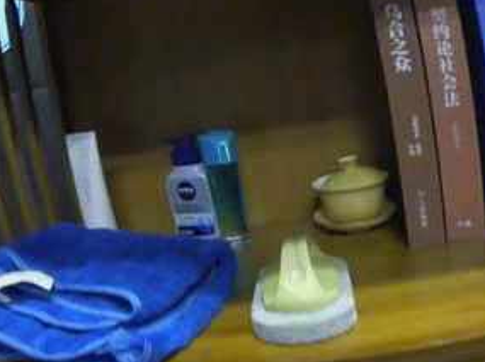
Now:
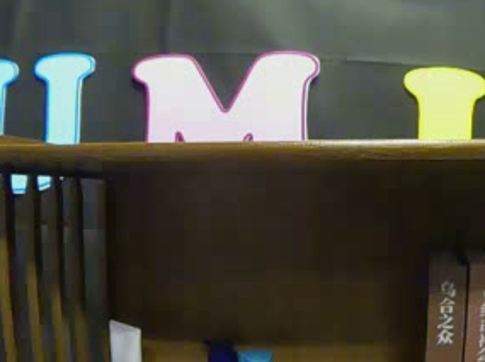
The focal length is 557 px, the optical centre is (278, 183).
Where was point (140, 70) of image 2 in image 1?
out of view
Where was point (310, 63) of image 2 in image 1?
out of view
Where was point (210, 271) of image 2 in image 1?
[159, 71]
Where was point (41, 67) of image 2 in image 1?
out of view
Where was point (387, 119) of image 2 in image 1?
out of view
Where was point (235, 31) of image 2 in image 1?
out of view
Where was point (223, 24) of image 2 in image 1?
out of view
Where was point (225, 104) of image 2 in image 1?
out of view
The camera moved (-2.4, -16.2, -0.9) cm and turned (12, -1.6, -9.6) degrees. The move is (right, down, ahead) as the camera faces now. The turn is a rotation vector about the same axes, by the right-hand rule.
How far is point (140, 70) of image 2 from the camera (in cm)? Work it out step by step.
In image 1: out of view, so can't triangulate
Depth ≈ 107.9 cm
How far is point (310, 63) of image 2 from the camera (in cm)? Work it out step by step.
In image 1: out of view, so can't triangulate
Depth ≈ 108.5 cm
